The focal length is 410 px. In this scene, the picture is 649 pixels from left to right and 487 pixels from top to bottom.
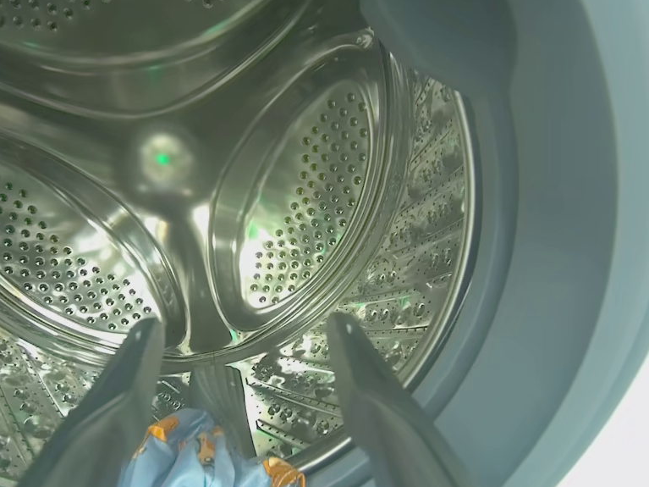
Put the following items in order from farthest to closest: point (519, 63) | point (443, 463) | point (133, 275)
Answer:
1. point (133, 275)
2. point (519, 63)
3. point (443, 463)

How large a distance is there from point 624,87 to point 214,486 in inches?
9.19

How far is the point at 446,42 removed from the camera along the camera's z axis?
0.14m

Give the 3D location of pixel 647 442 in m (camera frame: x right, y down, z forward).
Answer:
(0.134, 0.083, 0.184)

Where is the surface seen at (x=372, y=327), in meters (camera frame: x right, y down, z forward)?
(0.050, 0.089, 0.449)

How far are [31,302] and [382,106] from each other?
0.45 m

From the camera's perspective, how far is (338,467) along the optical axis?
0.24 m

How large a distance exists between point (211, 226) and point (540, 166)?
351 millimetres

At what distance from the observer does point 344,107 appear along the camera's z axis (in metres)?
0.47

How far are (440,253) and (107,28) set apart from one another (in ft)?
1.18

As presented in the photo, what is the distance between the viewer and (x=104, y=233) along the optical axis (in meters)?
0.42

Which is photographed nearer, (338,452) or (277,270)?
(338,452)

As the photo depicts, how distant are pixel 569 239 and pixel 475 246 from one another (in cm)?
6.6

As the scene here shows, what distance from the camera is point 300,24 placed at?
1.334ft

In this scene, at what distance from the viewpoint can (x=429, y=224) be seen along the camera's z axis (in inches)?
16.91

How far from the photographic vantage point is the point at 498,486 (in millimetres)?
169

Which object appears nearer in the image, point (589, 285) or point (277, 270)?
point (589, 285)

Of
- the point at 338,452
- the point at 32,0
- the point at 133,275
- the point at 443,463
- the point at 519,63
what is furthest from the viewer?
the point at 133,275

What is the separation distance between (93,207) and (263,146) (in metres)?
0.19

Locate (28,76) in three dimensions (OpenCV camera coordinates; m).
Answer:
(-0.265, -0.152, 0.346)

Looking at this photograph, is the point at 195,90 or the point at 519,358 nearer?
the point at 519,358

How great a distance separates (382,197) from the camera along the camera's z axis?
505 millimetres

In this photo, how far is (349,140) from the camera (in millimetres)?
485
